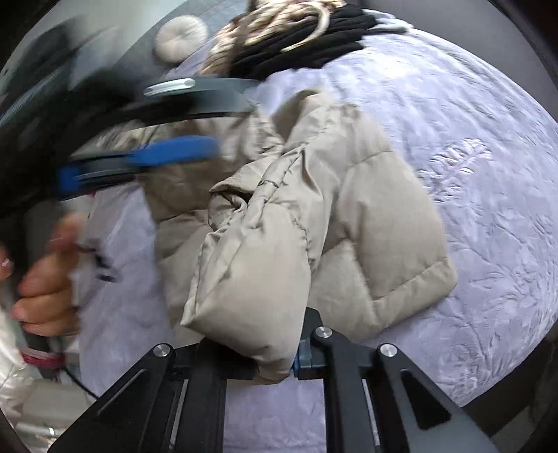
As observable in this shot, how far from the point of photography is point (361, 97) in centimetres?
27.5

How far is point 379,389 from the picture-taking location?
5.2cm

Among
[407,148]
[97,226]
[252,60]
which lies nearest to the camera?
[407,148]

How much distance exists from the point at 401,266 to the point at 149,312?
0.360 meters

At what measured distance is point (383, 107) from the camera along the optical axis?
0.820 ft

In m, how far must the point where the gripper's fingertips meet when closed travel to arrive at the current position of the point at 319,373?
0.067

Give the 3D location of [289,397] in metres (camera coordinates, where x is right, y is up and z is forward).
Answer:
(0.013, -0.131, 0.140)

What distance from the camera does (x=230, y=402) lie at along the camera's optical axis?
0.524 ft

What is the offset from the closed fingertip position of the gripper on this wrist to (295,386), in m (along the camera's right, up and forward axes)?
(0.016, -0.085, 0.014)

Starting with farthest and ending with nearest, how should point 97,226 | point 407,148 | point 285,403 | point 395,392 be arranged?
point 97,226 → point 407,148 → point 285,403 → point 395,392

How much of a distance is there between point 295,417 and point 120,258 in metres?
0.514

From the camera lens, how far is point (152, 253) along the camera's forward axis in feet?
1.185

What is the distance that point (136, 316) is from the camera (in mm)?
317

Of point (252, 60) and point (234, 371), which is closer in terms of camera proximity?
point (234, 371)

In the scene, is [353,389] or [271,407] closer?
[353,389]

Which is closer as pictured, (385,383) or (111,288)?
(385,383)

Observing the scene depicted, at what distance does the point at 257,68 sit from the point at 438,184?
0.493m

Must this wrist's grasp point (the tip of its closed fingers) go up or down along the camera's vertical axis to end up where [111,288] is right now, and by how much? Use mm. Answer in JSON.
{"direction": "down", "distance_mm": 95}

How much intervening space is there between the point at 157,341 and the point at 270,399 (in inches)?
8.44

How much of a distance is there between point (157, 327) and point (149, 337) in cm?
3.1

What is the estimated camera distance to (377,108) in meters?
0.254

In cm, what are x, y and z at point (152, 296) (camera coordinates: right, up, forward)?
(-20.4, -10.0, 30.9)

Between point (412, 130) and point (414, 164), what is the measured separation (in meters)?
0.059

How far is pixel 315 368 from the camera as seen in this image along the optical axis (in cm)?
6.4

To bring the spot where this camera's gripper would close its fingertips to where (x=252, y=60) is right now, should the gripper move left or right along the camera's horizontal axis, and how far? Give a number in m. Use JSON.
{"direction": "left", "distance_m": 0.058}

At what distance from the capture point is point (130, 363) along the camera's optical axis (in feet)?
0.919

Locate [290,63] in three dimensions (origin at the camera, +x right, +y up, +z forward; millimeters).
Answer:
(39, 430, 400)
